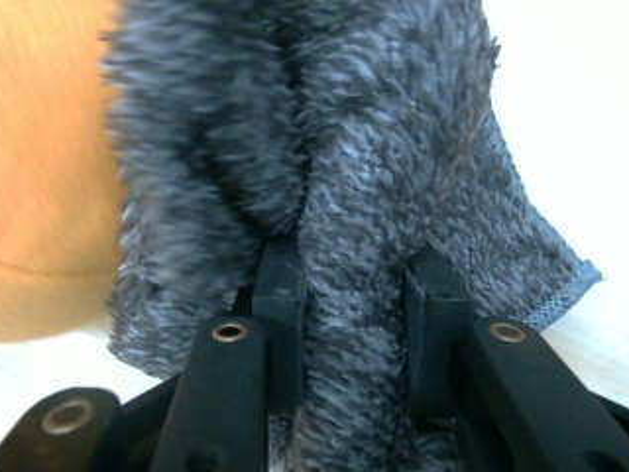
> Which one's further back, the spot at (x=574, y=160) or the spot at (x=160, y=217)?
the spot at (x=574, y=160)
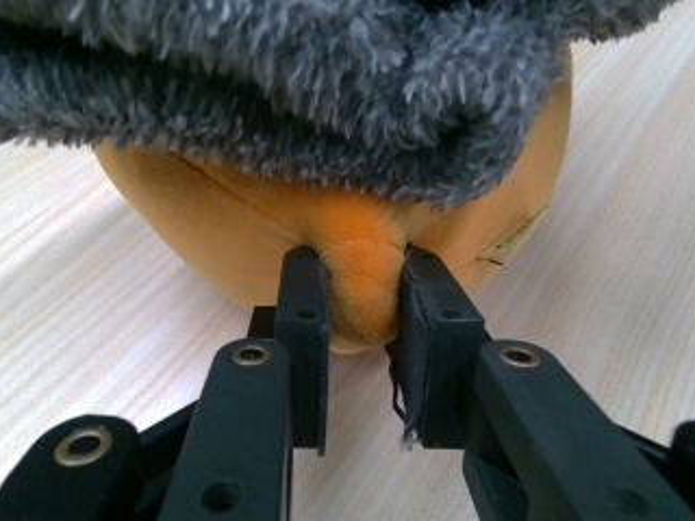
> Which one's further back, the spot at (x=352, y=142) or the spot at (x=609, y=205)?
the spot at (x=609, y=205)
